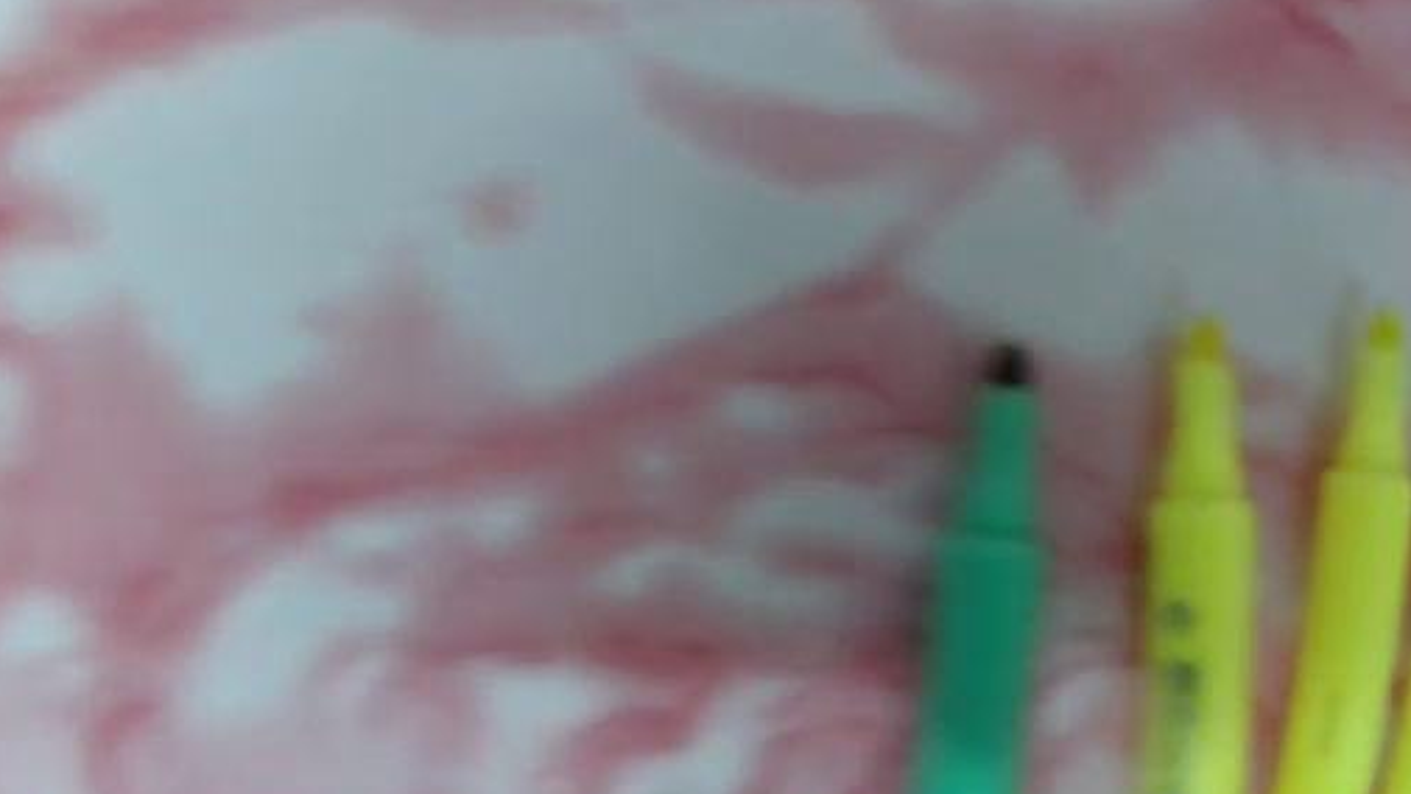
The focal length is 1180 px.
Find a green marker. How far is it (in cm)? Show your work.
Pixel: (984, 622)
Endpoints: (915, 752), (1024, 766)
Span in the image = √((1024 - 915)² + (766 - 752)²) = 110 px
True span ≈ 1.5 cm
Distance = focal length × true span / span in the image = 1180 × 1.5 / 110 = 16.1 cm
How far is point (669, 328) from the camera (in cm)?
15.6
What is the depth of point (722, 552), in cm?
15.6
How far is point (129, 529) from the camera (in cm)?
14.8
